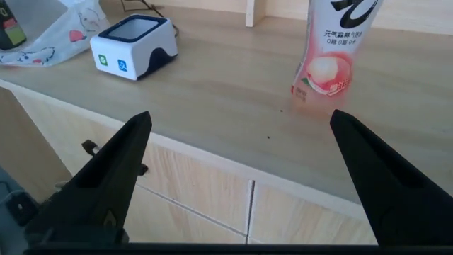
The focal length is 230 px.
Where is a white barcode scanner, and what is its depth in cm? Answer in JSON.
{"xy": [134, 48], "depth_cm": 34.1}
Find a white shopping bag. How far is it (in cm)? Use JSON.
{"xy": [60, 23], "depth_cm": 43.9}
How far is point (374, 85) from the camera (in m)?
0.35
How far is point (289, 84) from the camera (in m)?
0.36
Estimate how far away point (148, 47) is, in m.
0.36
